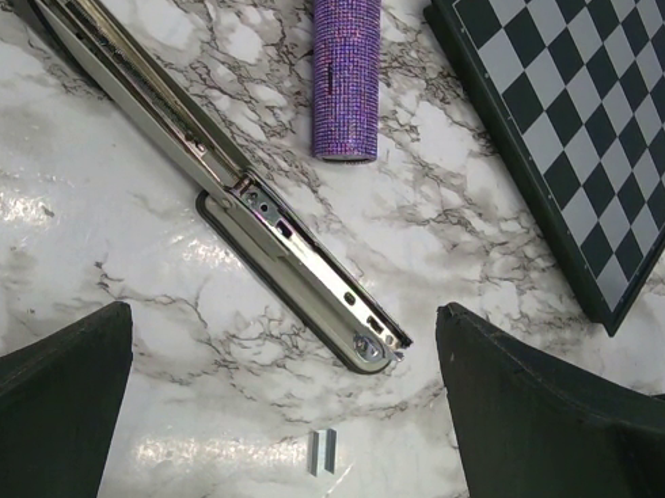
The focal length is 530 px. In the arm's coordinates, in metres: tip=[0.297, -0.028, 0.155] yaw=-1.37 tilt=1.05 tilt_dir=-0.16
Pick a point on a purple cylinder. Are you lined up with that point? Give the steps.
Purple cylinder: pixel (345, 38)
Going straight down, the gripper lands at: (151, 303)
Error right in the picture: about 0.094 m
Error up in the picture: about 0.145 m
Picture right, in the arm's axes = (cos(yaw), sin(yaw)) = (cos(-1.37), sin(-1.37)) = (0.199, -0.980)
Picture up, in the arm's axes = (-sin(yaw), cos(yaw)) = (0.980, 0.199)
Move = error right * picture right + error up * picture up = 0.094 * (0.199, -0.980) + 0.145 * (0.980, 0.199) = (0.161, -0.063) m
New position = tip + move = (0.297, -0.028) + (0.161, -0.063) = (0.458, -0.091) m
Length of the move = sqrt(0.161^2 + (-0.063)^2) = 0.173 m
Lined up (within 0.02 m)? 0.173 >= 0.02, so no
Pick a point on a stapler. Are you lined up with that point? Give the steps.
Stapler: pixel (196, 154)
Going straight down, the gripper lands at: (151, 303)
Error right in the picture: about 0.014 m
Error up in the picture: about 0.072 m
Picture right, in the arm's axes = (cos(yaw), sin(yaw)) = (cos(-1.37), sin(-1.37)) = (0.199, -0.980)
Picture up, in the arm's axes = (-sin(yaw), cos(yaw)) = (0.980, 0.199)
Move = error right * picture right + error up * picture up = 0.014 * (0.199, -0.980) + 0.072 * (0.980, 0.199) = (0.073, 0.001) m
New position = tip + move = (0.297, -0.028) + (0.073, 0.001) = (0.370, -0.027) m
Length of the move = sqrt(0.073^2 + 0.001^2) = 0.073 m
Lined up (within 0.02 m)? 0.073 >= 0.02, so no
